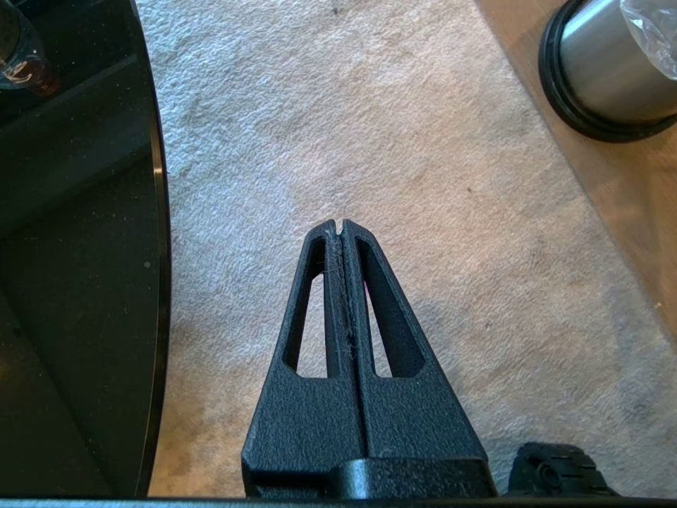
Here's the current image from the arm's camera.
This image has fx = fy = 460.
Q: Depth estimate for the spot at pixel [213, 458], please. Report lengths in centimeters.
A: Around 62.7 cm.
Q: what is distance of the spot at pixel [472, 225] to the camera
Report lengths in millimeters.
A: Around 681 mm.
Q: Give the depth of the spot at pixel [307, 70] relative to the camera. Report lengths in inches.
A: Around 26.2 in.
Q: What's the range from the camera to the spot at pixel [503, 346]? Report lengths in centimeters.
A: Around 67.8 cm.
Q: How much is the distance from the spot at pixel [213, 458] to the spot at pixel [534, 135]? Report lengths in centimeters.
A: Around 65.3 cm.
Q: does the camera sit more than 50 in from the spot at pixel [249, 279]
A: No.
